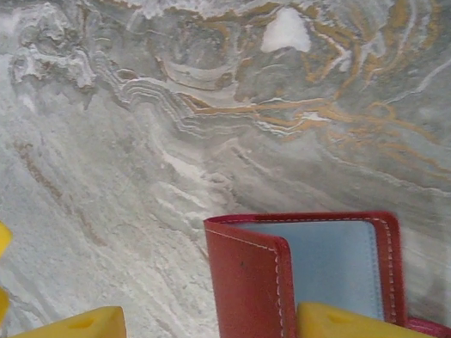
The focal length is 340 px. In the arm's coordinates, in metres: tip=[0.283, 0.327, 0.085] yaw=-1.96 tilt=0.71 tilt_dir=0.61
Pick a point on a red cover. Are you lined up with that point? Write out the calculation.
Red cover: at (250, 261)
Spot straight below the gripper: (237, 302)
Error right in the image ≈ 0.006 m
Error up in the image ≈ 0.015 m
Image right, in the arm's axes = (cos(yaw), sin(yaw)) = (cos(-1.96), sin(-1.96)) = (-0.379, -0.925)
Image up, in the arm's axes = (-sin(yaw), cos(yaw)) = (0.925, -0.379)
Move = error right · image right + error up · image up = 0.006 · (-0.379, -0.925) + 0.015 · (0.925, -0.379) = (0.012, -0.011) m
Goal = tip + move = (0.283, 0.327) + (0.012, -0.011) = (0.295, 0.316) m
Length of the move = √(0.012² + (-0.011)²) = 0.016 m
Lined up (within 0.02 m)? 0.016 < 0.02, so yes
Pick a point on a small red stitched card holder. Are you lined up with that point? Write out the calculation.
Small red stitched card holder: at (272, 261)
Spot straight below the gripper: (237, 302)
Error right in the image ≈ 0.015 m
Error up in the image ≈ 0.018 m
Image right, in the arm's axes = (cos(yaw), sin(yaw)) = (cos(-1.96), sin(-1.96)) = (-0.379, -0.925)
Image up, in the arm's axes = (-sin(yaw), cos(yaw)) = (0.925, -0.379)
Move = error right · image right + error up · image up = 0.015 · (-0.379, -0.925) + 0.018 · (0.925, -0.379) = (0.011, -0.021) m
Goal = tip + move = (0.283, 0.327) + (0.011, -0.021) = (0.294, 0.306) m
Length of the move = √(0.011² + (-0.021)²) = 0.024 m
Lined up (within 0.02 m)? 0.024 ≥ 0.02, so no
